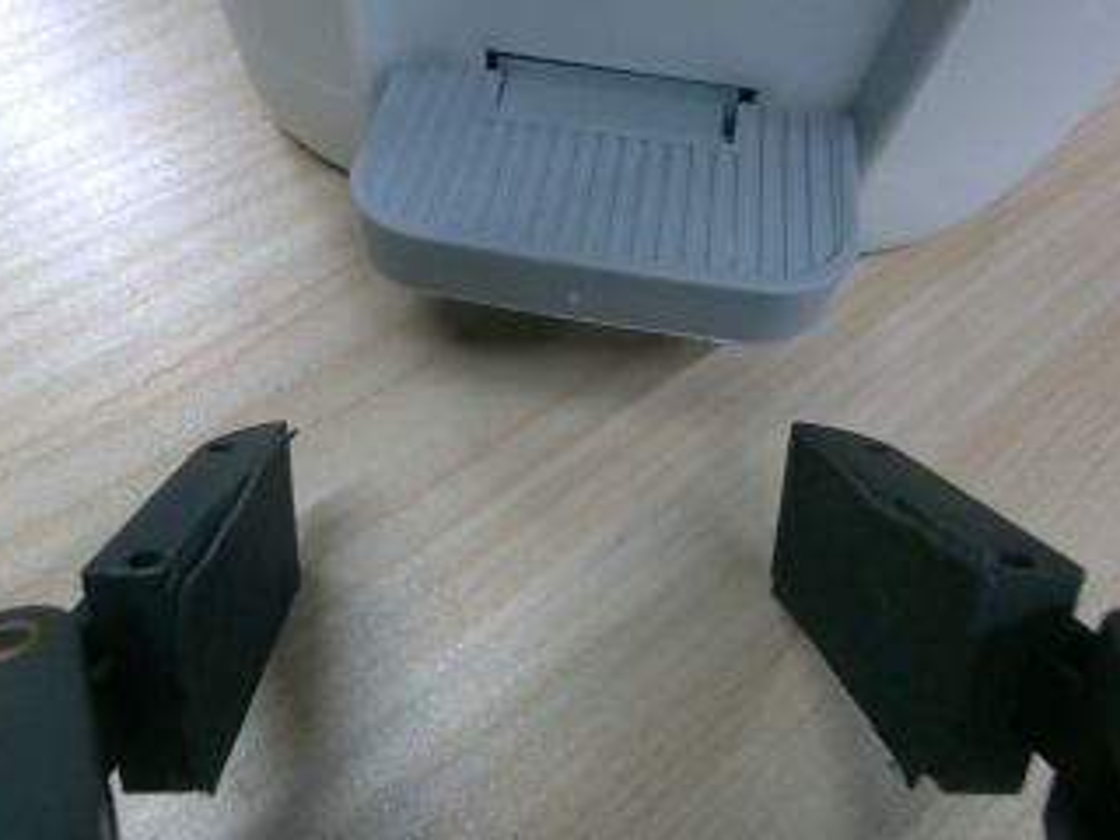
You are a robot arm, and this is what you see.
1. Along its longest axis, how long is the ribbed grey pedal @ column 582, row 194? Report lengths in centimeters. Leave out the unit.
6.9
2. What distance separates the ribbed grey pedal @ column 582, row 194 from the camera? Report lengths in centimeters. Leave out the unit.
10.4
